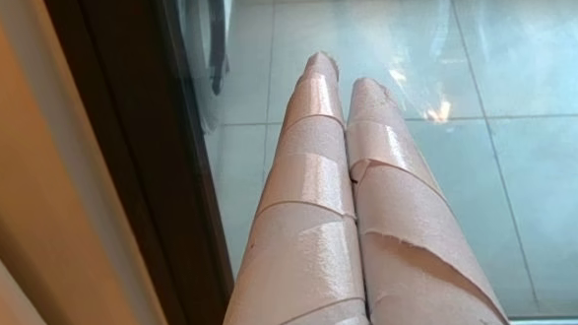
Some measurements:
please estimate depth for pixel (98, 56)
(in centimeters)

61.5 cm

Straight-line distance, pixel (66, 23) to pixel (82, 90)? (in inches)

3.2 in

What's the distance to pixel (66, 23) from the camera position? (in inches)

23.0 in

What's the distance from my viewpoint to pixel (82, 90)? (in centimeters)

64.5 cm

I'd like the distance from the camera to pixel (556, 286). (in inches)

39.7 in

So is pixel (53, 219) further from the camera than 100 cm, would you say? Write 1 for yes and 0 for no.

0

